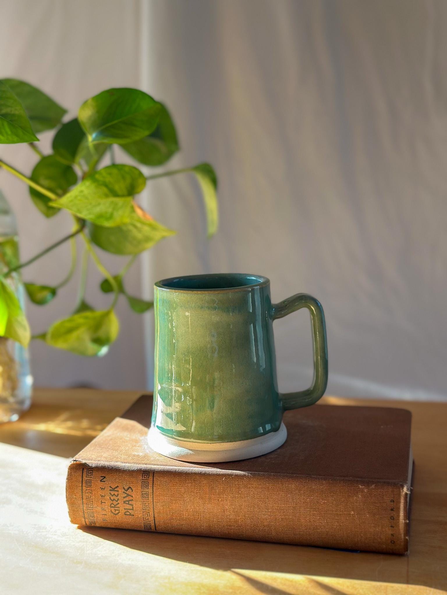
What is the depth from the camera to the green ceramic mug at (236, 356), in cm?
47.2
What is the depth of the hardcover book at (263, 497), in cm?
45.7
